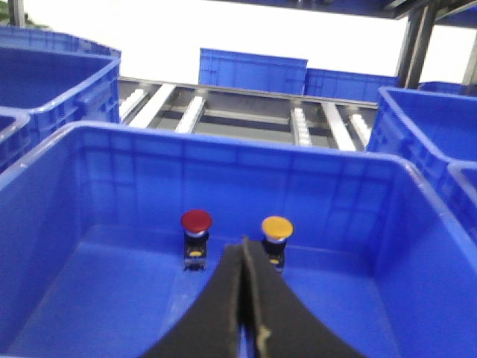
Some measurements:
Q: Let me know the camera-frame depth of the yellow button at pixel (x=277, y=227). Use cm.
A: I'd say 43.1 cm.
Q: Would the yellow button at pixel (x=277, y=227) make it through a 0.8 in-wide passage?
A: no
